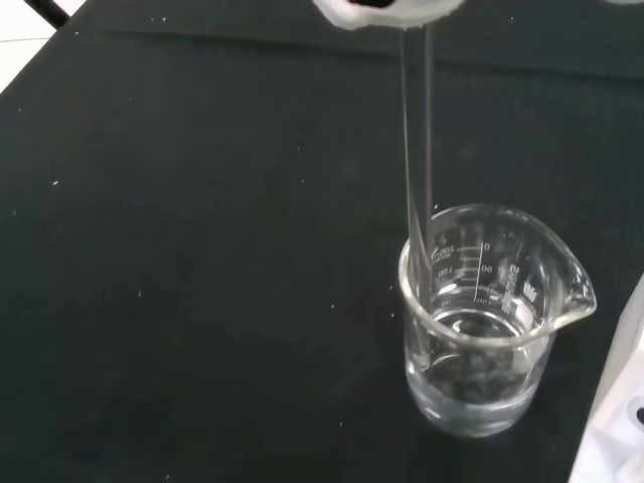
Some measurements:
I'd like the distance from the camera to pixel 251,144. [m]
0.443m
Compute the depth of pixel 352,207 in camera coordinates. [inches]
15.6in
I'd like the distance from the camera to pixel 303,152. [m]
0.432m
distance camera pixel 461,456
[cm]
29.5cm
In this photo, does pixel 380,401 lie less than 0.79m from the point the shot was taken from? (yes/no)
yes
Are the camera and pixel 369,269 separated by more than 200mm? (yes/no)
yes
